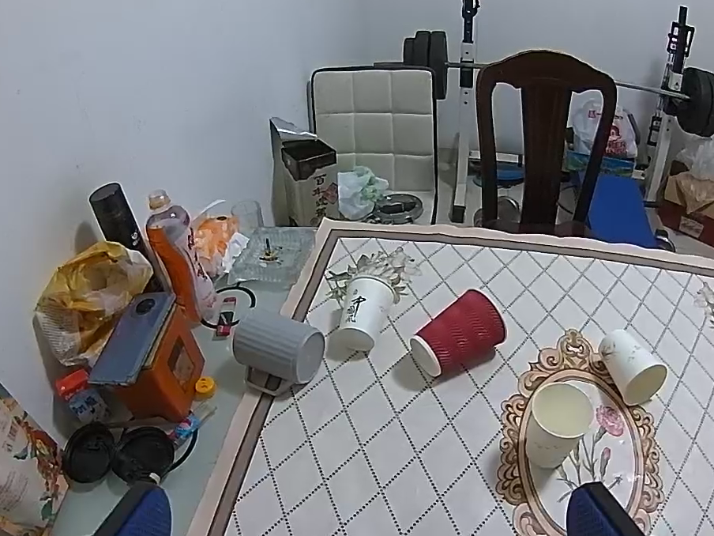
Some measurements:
The red ribbed cup at (464, 333) or the white paper cup at (561, 412): which one is farther away from the camera?

Of the pair the red ribbed cup at (464, 333) and the white paper cup at (561, 412), the one farther out is the red ribbed cup.

From this photo, how wide is the red ribbed cup at (464, 333)? Use cm. Round it.

The red ribbed cup at (464, 333) has a width of 8 centimetres.

Before I go further, how long is the red ribbed cup at (464, 333)? Use cm. Round it.

Measured along its longest side, the red ribbed cup at (464, 333) is about 13 centimetres.

Quick check: width of the grey mug? Use cm. Round it.

The real-world width of the grey mug is close to 12 centimetres.

What distance separates the white paper cup at (561, 412) from the red ribbed cup at (464, 333)? Use cm. Round it.

The actual distance between the white paper cup at (561, 412) and the red ribbed cup at (464, 333) is close to 17 centimetres.

how far is the white printed cup at (368, 301) from the grey mug at (280, 351) in real life
Use cm. Round it.

The distance of the grey mug at (280, 351) from the white printed cup at (368, 301) is about 14 centimetres.

